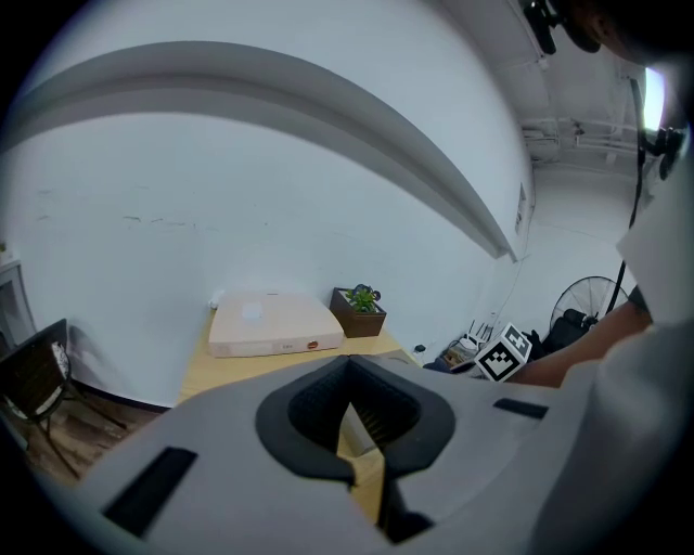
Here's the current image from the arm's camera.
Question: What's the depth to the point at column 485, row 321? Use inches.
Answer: 75.1 in

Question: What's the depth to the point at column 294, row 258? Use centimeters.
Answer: 54.5 cm

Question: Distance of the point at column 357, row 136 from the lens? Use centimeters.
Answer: 48.3 cm

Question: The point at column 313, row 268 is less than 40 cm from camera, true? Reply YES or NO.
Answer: NO

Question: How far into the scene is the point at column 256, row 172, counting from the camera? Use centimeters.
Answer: 40.2 cm

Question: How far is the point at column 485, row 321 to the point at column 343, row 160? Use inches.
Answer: 104.2 in

